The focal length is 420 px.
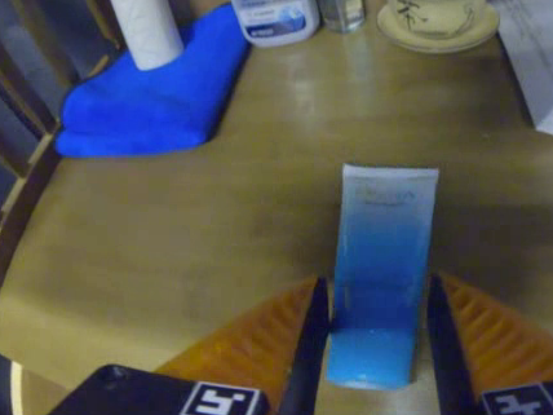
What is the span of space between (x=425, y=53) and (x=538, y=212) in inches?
6.04

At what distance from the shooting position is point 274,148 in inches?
9.45

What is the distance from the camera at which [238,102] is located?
0.274m

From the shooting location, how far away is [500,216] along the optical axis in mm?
170

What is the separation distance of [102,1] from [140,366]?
1.097ft

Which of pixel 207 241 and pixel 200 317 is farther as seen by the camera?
pixel 207 241

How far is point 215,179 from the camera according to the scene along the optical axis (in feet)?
0.785

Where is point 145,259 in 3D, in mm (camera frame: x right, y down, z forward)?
(-73, 35, 221)

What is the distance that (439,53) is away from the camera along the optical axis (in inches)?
9.65

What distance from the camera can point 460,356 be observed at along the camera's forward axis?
9.0cm

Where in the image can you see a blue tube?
[383, 266]

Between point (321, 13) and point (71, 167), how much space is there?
236mm

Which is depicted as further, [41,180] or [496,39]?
[41,180]

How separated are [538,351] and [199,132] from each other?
225 millimetres

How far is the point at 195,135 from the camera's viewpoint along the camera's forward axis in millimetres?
255

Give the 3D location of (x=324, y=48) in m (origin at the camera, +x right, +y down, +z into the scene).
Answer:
(0.032, -0.133, 0.283)

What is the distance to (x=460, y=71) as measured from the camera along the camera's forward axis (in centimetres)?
23.0

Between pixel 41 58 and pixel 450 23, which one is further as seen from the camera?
pixel 41 58
